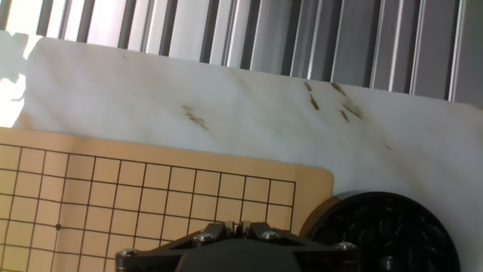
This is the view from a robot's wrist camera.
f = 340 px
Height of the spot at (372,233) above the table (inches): 1.4
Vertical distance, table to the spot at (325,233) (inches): 1.6
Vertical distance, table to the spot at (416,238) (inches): 1.5
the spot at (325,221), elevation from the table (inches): 1.7
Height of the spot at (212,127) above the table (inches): 0.0
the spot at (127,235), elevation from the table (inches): 0.0
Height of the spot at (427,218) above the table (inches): 1.7
